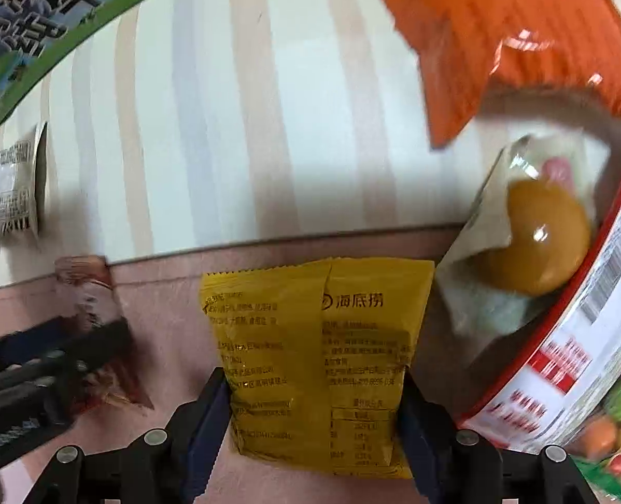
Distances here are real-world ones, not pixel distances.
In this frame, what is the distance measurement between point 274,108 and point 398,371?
0.101 metres

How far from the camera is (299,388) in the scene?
0.093 m

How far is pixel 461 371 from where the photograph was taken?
11.5cm

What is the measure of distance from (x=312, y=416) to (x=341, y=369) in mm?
21

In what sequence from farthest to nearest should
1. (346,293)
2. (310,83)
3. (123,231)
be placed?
(123,231), (310,83), (346,293)

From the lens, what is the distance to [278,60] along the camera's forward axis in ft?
0.354

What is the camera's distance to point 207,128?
0.119 meters

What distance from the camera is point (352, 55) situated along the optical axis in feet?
0.334

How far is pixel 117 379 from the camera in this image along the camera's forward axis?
5.62 inches

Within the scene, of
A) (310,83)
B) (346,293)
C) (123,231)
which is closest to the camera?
(346,293)

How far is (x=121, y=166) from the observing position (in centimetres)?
13.1

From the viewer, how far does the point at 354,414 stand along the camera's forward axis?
0.090m

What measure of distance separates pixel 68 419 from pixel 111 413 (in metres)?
0.135

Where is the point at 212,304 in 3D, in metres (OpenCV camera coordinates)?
(-0.032, 0.016, 0.098)

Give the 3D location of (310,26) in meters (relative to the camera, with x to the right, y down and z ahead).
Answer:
(0.000, -0.088, 0.102)

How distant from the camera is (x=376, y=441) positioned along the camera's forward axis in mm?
89

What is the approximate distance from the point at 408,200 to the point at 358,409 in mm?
73

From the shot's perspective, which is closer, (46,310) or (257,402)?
(257,402)

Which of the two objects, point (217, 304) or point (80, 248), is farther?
point (80, 248)

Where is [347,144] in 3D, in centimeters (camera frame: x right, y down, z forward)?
(1.3, -3.9, 11.0)

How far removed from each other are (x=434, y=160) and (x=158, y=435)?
12.2 cm

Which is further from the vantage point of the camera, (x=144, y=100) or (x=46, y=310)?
(x=46, y=310)

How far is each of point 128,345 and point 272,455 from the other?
0.091 m
